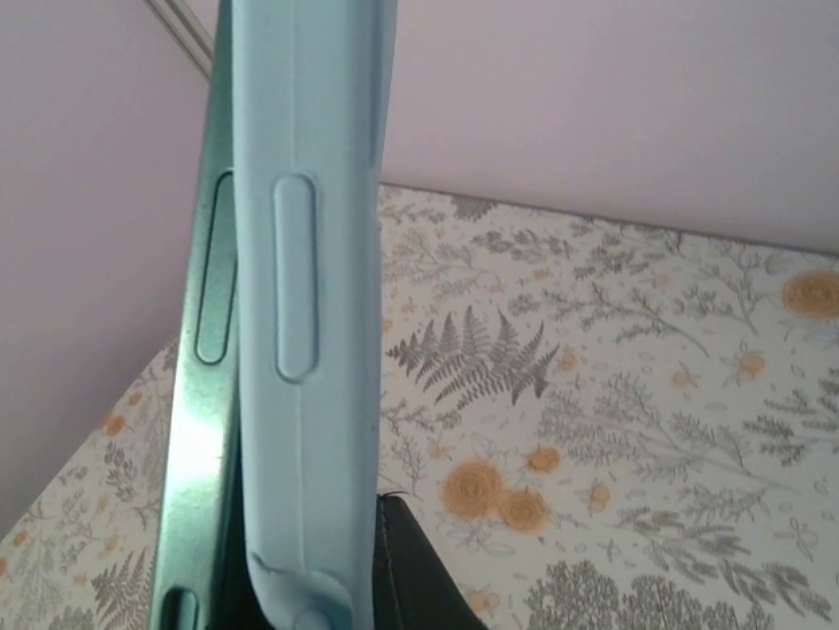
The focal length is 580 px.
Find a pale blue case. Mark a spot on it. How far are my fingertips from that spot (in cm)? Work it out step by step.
Where the fingertips would meet: at (355, 532), depth ≈ 9.5 cm
Pale blue case: at (310, 46), depth ≈ 4.8 cm
Ahead = object depth − fingertip depth = 4.8 − 9.5 = -4.7 cm
Right of the fingertips ≈ -0.5 cm
Down from the fingertips ≈ -5.8 cm
Straight-line distance = √(ahead² + right² + down²) = √((-4.7)² + (-0.5)² + (-5.8)²) = 7.5 cm
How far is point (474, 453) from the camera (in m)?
0.438
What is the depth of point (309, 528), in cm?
5.3
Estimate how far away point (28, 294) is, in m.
0.682
